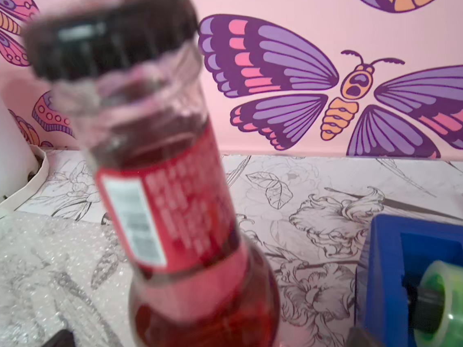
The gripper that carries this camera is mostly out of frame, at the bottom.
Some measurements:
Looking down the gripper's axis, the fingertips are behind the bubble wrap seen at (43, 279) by 0.148 metres.
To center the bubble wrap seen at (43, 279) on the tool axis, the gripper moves 0.172 metres left and 0.113 metres down.
